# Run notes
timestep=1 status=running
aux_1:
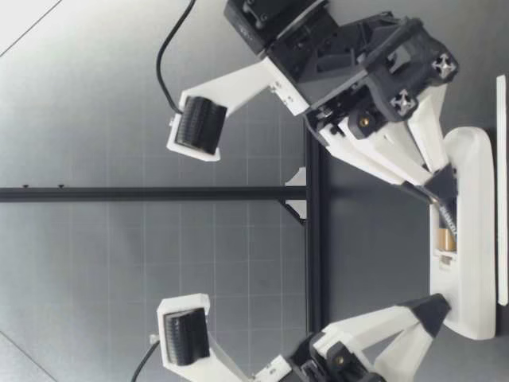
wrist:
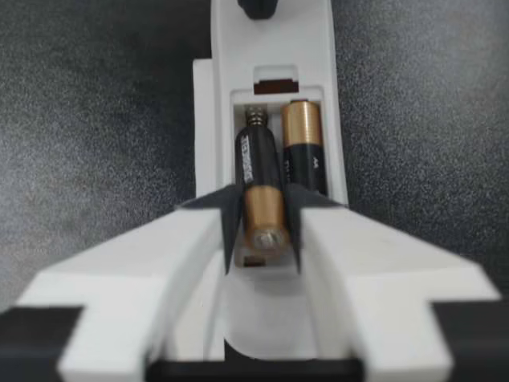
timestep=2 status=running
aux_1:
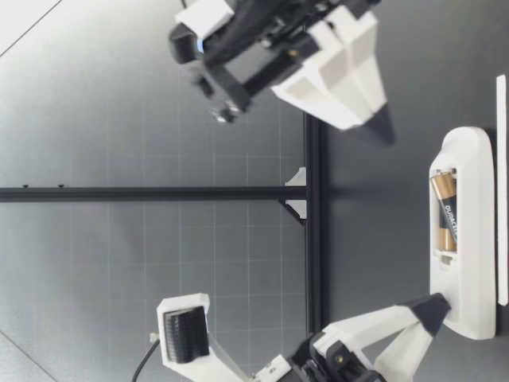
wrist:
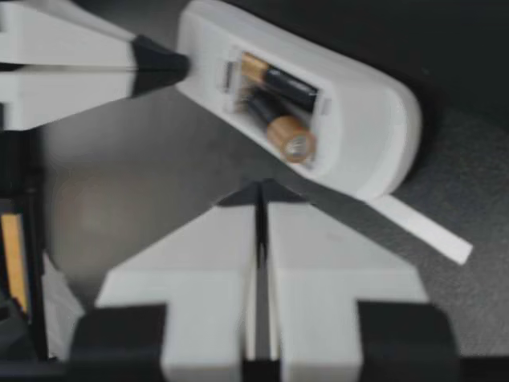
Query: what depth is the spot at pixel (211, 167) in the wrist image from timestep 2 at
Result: Measured from the camera, the spot at pixel (211, 167) in the wrist image from timestep 2 is 30.3 cm away.
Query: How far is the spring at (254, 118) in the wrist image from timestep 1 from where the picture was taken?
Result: The z-distance from the camera to the spring at (254, 118) in the wrist image from timestep 1 is 17.9 cm.
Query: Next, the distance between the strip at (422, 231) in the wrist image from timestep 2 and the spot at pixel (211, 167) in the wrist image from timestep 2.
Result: The vector from the strip at (422, 231) in the wrist image from timestep 2 to the spot at pixel (211, 167) in the wrist image from timestep 2 has a length of 14.4 cm.
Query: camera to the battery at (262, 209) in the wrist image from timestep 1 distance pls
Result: From the lens, the battery at (262, 209) in the wrist image from timestep 1 is about 13.9 cm away.
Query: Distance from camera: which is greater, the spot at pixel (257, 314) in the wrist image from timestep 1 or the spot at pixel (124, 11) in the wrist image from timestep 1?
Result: Looking at the spot at pixel (257, 314) in the wrist image from timestep 1 and the spot at pixel (124, 11) in the wrist image from timestep 1, the one further back is the spot at pixel (124, 11) in the wrist image from timestep 1.
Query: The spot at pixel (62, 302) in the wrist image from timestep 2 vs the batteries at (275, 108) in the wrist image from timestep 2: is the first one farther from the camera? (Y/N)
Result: Y
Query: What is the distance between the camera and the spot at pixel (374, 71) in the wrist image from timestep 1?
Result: Relative to the camera, the spot at pixel (374, 71) in the wrist image from timestep 1 sits at a depth of 20.7 cm.
